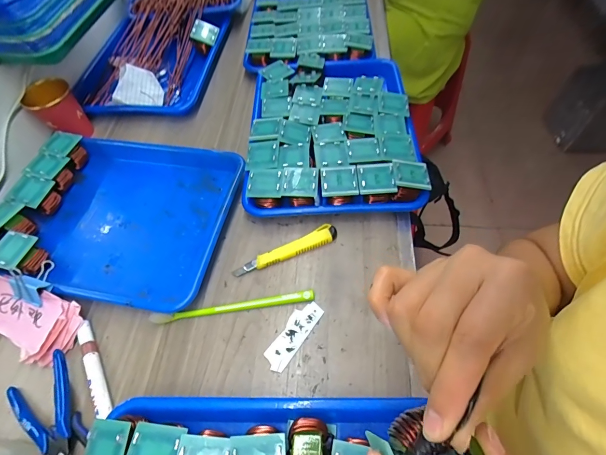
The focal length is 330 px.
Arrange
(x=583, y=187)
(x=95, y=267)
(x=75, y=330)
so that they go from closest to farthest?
(x=583, y=187)
(x=75, y=330)
(x=95, y=267)

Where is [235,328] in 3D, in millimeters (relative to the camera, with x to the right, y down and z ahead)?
(-78, 117, 383)

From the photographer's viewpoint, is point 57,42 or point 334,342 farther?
point 57,42

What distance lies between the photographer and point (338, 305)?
0.389m

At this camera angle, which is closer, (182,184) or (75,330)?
(75,330)

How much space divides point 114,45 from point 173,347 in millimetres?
693

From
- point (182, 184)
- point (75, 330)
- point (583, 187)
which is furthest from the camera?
point (182, 184)

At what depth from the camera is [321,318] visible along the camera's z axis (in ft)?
1.247

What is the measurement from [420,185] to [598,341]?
9.53 inches

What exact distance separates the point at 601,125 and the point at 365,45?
127.8cm

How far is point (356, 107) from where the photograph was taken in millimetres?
504

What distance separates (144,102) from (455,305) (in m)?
0.623

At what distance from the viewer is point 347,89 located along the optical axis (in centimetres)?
54.3

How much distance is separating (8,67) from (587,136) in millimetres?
1841

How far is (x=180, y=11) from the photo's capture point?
0.732 m

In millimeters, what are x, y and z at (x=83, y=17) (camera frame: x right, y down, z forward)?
(-339, -323, 509)

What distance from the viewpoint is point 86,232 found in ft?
1.562

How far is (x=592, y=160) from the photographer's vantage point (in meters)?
1.609

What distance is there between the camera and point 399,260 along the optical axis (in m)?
0.413

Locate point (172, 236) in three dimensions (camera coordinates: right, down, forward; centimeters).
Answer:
(-18.1, 1.2, 45.9)

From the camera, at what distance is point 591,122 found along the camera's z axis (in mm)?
1307

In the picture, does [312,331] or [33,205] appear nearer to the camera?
[312,331]

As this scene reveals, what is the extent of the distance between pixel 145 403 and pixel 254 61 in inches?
23.50
